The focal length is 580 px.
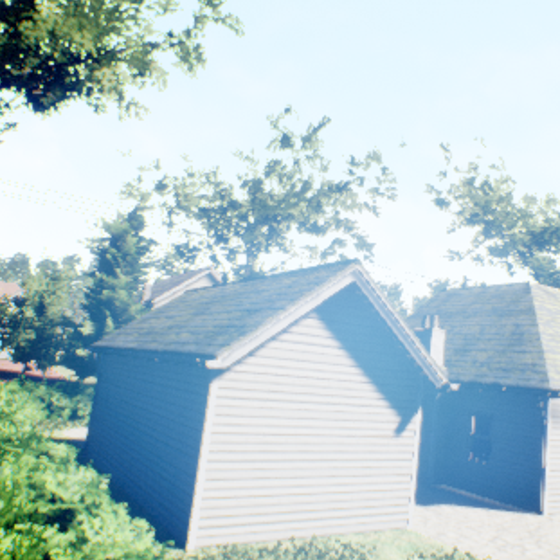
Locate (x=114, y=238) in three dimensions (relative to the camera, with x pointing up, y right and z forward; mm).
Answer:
(3373, -12971, 50081)

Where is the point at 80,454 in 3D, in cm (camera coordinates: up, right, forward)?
(-558, -614, 1995)

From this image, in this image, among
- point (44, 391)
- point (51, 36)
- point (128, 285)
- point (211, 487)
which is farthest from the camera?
point (128, 285)

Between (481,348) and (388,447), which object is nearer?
(388,447)

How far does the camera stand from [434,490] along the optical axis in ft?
57.8

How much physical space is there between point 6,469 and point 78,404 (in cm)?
2165

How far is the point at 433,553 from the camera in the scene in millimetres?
11053

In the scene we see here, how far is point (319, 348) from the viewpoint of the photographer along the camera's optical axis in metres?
12.4

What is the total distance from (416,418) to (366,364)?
1.96 m

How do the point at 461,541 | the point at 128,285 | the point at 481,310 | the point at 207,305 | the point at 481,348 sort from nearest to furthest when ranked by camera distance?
1. the point at 461,541
2. the point at 207,305
3. the point at 481,348
4. the point at 481,310
5. the point at 128,285

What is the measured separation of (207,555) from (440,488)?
33.0 ft

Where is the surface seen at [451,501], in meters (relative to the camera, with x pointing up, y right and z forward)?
(-6.43, 5.01, 16.18)

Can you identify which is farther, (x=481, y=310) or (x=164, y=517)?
(x=481, y=310)

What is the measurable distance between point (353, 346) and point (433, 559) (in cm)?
453

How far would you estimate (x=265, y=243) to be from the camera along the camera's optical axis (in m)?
28.8

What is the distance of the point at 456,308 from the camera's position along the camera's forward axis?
80.6 feet

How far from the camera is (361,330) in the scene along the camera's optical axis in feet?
42.3

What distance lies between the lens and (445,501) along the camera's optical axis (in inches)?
636

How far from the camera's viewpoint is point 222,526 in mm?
11193

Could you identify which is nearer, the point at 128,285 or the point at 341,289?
the point at 341,289

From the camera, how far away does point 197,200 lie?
122 feet

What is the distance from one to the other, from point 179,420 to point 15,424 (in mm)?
5146

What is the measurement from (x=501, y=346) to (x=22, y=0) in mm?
20883
